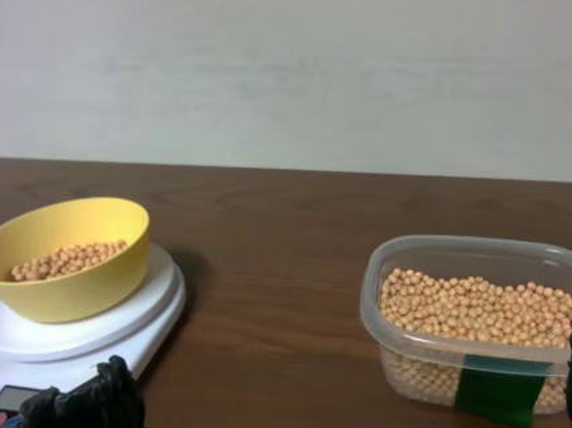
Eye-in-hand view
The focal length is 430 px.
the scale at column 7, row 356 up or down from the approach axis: down
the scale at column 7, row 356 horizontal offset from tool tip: left 22.8 cm
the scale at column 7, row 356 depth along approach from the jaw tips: 15.8 cm
